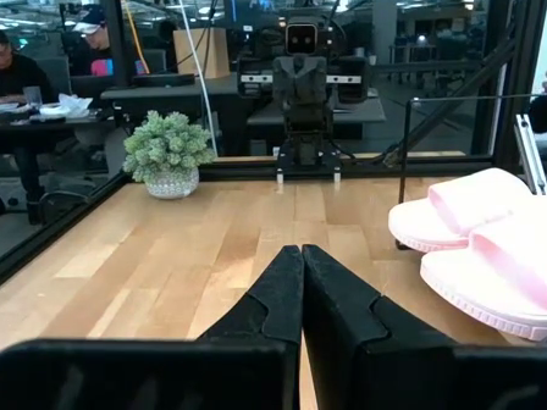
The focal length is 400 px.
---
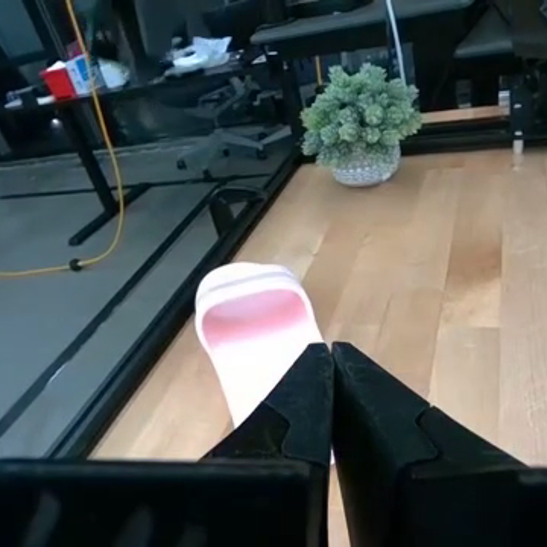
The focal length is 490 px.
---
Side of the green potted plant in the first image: left.
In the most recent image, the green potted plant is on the right.
